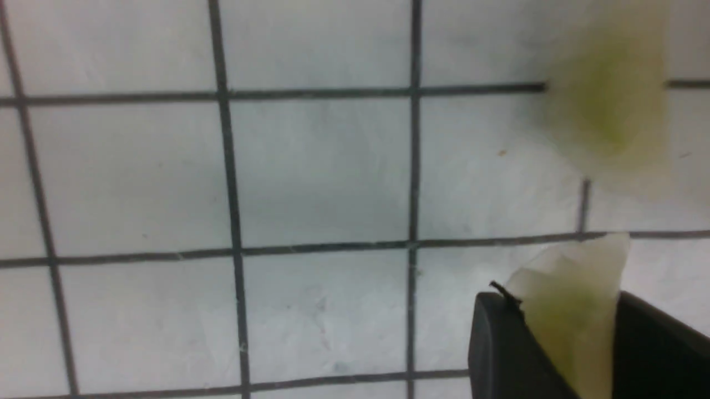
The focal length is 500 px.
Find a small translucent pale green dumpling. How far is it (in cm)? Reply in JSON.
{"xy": [607, 71], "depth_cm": 13.6}
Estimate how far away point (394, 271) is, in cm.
14.4
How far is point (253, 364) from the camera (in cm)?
14.6
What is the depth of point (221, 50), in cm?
12.6
